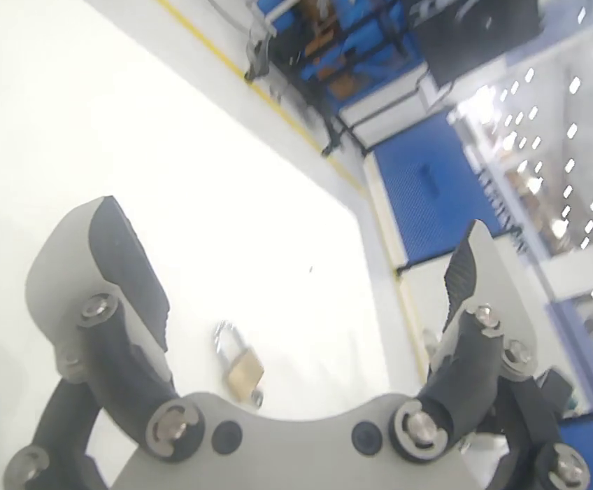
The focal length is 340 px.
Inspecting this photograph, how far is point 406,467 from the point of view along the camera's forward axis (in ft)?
0.200

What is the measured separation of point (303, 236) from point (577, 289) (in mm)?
5165

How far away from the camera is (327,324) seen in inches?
21.85

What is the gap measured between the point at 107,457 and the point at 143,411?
226 mm

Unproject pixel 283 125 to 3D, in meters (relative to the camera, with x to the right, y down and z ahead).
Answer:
(-0.095, -0.874, 2.380)

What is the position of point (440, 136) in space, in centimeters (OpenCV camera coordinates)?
(151.8, -113.3, 337.9)

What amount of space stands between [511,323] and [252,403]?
329mm

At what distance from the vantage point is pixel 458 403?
0.069 metres

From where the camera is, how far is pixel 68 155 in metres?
0.269

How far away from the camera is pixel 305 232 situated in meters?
0.592

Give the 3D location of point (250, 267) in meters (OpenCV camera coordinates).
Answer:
(-0.058, 0.027, 0.430)

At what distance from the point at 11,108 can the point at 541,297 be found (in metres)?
3.326

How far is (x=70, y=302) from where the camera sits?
7.8cm

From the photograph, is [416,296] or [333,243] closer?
[333,243]

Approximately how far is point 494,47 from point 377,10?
881 millimetres

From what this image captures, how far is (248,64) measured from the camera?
88.99 inches

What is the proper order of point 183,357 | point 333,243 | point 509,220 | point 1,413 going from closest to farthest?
point 1,413
point 183,357
point 333,243
point 509,220

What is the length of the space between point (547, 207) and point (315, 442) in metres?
5.724

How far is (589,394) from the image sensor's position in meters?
2.324

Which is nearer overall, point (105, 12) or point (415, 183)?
point (105, 12)

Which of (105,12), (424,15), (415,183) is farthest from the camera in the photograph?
(415,183)

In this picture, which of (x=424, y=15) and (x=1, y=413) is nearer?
(x=1, y=413)

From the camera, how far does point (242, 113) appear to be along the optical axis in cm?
195.7
